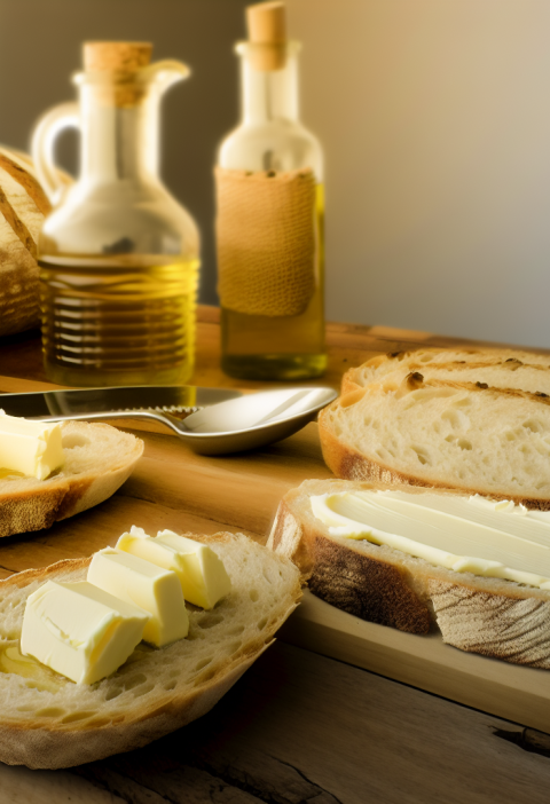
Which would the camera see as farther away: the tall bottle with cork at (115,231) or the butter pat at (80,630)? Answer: The tall bottle with cork.
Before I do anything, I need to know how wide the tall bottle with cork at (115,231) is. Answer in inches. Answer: 3.3 inches.
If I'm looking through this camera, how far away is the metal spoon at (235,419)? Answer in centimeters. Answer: 61.3 centimeters.
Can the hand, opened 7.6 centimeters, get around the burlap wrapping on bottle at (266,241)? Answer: Yes.
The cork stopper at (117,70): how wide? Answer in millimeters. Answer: 35 millimeters.
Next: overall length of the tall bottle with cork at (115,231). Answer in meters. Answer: 0.185 meters.
